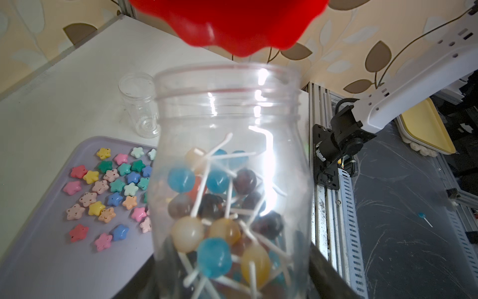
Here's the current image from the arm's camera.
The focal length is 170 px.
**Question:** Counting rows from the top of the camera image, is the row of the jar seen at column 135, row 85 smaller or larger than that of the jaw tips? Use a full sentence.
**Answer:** The row number is smaller for the jar seen at column 135, row 85.

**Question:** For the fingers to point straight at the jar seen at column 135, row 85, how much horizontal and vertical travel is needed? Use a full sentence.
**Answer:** Along its own axes, the gripper should go toward the jar seen at column 135, row 85 by 19.0 cm left and 4.7 cm up.

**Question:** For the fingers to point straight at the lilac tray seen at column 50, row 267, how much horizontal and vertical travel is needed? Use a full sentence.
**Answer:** Along its own axes, the gripper should go toward the lilac tray by 27.6 cm left and 16.7 cm down.

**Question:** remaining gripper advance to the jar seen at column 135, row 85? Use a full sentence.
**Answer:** Looking down the gripper's axis, the fingertips are behind the jar seen at column 135, row 85 by 26.1 cm.

